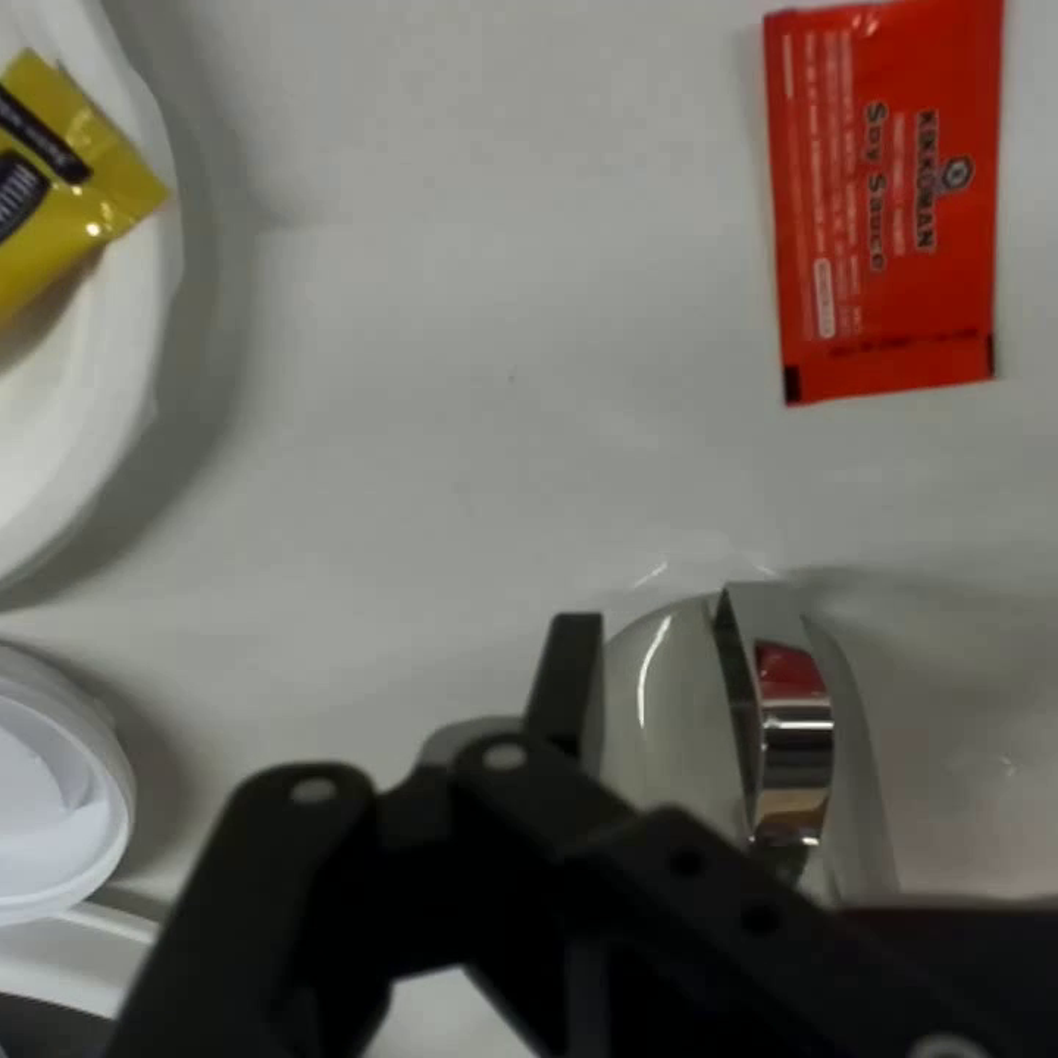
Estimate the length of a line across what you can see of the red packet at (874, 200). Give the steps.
True size ≈ 4.8 cm
Edge pixels: (774, 206), (996, 194)
Size in pixels = √((996 - 774)² + (206 - 194)²) = 222 px
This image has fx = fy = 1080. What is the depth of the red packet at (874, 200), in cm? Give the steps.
Depth = focal length × true size / size in pixels = 1080 × 4.8 / 222 = 23.4 cm
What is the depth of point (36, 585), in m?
0.264
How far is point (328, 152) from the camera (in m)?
0.215
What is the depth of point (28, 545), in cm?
23.6
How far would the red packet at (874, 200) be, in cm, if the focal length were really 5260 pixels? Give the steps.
Depth = focal length × true size / size in pixels = 5260 × 4.8 / 222 = 113.7 cm
